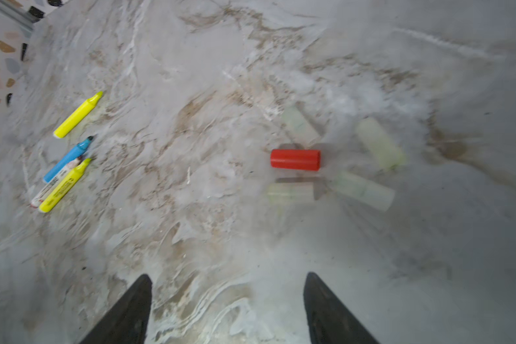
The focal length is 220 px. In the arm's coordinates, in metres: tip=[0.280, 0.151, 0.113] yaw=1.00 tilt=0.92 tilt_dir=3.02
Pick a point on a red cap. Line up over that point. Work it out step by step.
Red cap: pixel (296, 159)
Spot straight below the gripper: (287, 264)
Offset right in the picture ≈ 0.019 m
Offset up in the picture ≈ 0.074 m
Picture right, in the arm's axes = (cos(yaw), sin(yaw)) = (cos(1.00), sin(1.00)) = (0.540, 0.841)
Picture up, in the arm's axes = (-sin(yaw), cos(yaw)) = (-0.841, 0.540)
Move = offset right · picture right + offset up · picture up = 0.019 · (0.540, 0.841) + 0.074 · (-0.841, 0.540) = (-0.052, 0.056) m
New position = tip + move = (0.280, 0.151) + (-0.052, 0.056) = (0.228, 0.207) m
Length of the move = √((-0.052)² + 0.056²) = 0.076 m
Lined up before moving (within 0.02 m)? 0.076 ≥ 0.02, so no
